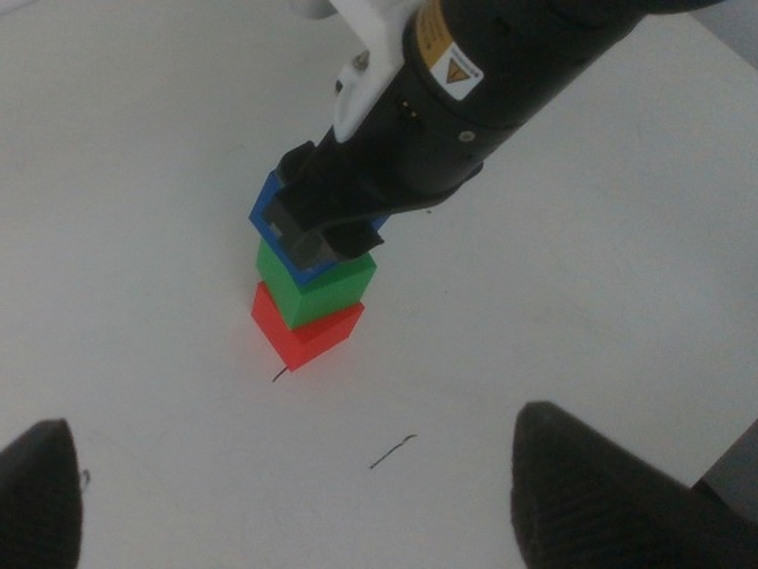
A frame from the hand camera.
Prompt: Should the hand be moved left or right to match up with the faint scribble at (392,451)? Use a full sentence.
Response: The lateral correction needed for the faint scribble at (392,451) is to the right.

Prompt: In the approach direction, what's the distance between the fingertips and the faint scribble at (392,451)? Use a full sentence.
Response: The fingertips would draw level with the faint scribble at (392,451) after a forward move of 11.3 in.

